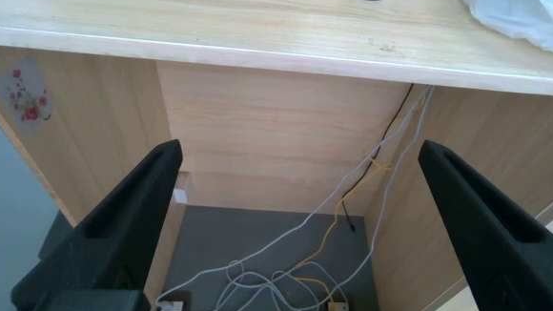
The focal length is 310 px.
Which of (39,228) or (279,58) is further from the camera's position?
(39,228)

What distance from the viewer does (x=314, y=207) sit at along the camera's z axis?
1306 millimetres

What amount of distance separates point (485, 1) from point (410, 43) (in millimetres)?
144

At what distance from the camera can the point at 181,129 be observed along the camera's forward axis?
102.1 centimetres

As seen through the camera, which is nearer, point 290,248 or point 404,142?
point 404,142

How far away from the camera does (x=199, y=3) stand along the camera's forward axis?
14.21 inches

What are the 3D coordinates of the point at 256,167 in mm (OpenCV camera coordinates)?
(-67, 44, 1142)

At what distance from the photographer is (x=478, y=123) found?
686mm

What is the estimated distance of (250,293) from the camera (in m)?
1.108

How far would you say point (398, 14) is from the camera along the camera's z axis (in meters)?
0.396

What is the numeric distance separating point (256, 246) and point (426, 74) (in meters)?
1.042

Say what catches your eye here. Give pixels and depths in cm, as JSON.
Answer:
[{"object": "counter", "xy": [260, 23], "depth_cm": 33.3}]

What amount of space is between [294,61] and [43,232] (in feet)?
3.936

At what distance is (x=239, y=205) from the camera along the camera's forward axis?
1311 millimetres

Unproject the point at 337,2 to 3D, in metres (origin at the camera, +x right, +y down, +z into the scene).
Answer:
(0.077, -0.193, 0.408)

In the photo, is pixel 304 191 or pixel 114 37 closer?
pixel 114 37

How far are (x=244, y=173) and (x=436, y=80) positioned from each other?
920mm

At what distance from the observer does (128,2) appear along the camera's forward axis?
1.138 ft
